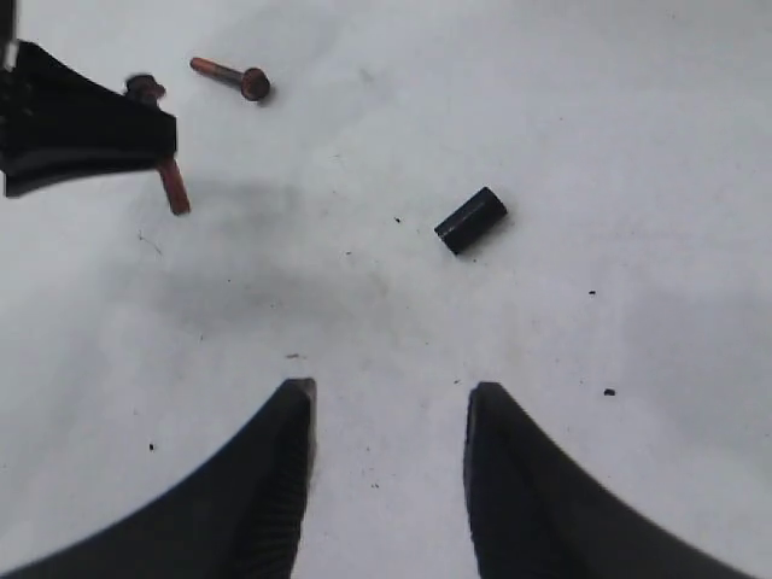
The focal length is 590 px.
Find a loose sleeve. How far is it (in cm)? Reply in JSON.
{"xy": [471, 218], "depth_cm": 28.0}
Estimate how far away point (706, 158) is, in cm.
26.5
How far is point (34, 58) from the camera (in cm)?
24.0
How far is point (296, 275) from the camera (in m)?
0.325
